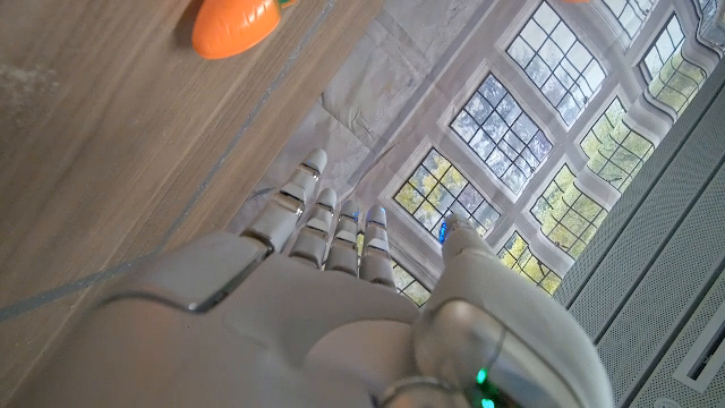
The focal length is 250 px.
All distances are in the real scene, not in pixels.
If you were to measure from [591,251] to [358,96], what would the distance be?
149.1cm

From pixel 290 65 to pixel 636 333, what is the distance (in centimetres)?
159.8

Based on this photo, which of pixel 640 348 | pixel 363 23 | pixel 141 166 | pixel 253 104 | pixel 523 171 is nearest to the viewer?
pixel 141 166

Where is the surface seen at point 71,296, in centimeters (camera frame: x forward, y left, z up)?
(25.2, 29.5, -7.7)

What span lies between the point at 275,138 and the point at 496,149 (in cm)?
55.5

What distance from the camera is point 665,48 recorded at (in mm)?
719

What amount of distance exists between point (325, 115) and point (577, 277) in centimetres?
153.3

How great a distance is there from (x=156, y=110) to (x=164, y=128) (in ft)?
0.080

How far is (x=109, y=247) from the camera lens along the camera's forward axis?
0.257 metres

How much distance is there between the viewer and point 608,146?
2.458 feet

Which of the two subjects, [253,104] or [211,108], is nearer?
[211,108]

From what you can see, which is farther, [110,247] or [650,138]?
[650,138]

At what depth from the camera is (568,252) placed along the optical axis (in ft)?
2.501

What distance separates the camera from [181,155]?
0.881 ft

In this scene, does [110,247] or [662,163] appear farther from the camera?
[662,163]

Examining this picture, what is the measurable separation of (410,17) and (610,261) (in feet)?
4.916

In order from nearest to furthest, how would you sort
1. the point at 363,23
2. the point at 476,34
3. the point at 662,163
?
the point at 363,23
the point at 476,34
the point at 662,163

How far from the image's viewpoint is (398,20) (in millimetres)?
609

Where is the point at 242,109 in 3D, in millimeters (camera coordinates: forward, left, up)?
(321, 158, 122)

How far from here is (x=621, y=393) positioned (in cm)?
100.8

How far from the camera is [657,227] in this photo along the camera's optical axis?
49.19 inches

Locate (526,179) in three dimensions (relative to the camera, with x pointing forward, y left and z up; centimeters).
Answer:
(69.8, -44.1, 8.5)

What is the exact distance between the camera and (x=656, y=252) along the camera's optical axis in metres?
1.192
